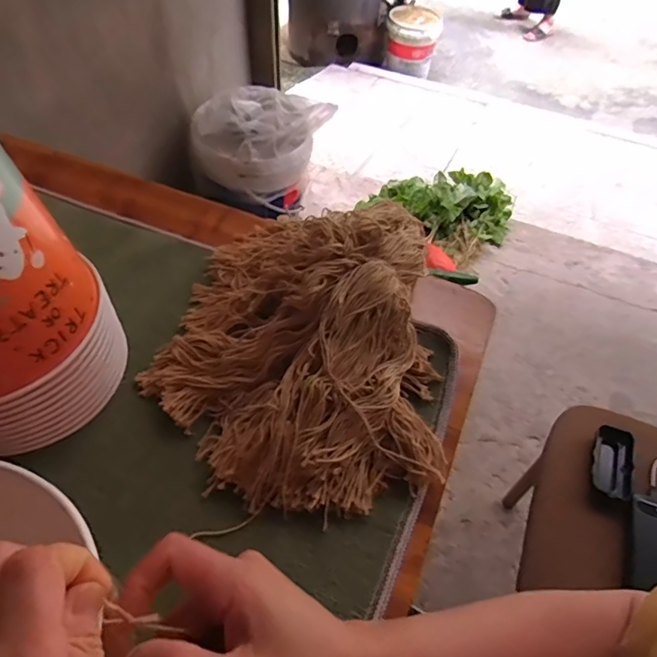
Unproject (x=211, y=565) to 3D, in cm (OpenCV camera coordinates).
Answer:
(-5.7, 11.6, 24.6)

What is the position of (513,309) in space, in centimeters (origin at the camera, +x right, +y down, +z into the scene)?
(52.2, -5.3, 143.1)

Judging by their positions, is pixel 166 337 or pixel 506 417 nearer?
pixel 166 337

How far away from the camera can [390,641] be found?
274 mm

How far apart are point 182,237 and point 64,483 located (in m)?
0.270

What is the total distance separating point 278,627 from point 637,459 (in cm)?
69.2

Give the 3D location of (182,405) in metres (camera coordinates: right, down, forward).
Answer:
(-0.119, 0.063, 0.412)

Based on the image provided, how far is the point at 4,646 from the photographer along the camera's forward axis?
0.563 ft

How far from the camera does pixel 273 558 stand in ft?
1.190

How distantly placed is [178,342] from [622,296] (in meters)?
1.413

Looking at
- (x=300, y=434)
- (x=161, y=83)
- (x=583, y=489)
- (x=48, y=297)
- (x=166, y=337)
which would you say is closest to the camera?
(x=48, y=297)

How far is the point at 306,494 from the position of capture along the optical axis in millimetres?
371

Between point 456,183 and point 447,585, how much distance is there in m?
1.095

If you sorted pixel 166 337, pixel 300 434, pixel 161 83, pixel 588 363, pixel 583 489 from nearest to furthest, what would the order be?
1. pixel 300 434
2. pixel 166 337
3. pixel 583 489
4. pixel 161 83
5. pixel 588 363

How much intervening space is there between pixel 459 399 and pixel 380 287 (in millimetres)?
130

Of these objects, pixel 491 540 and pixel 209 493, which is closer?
pixel 209 493

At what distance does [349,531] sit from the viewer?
0.375 metres

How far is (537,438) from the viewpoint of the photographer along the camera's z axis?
3.899 ft

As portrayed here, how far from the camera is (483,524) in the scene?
1.062 m

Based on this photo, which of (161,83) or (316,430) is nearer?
(316,430)

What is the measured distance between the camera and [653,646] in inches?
11.20

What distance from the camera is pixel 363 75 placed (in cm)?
260.6

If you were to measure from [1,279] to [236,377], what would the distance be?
18.1cm
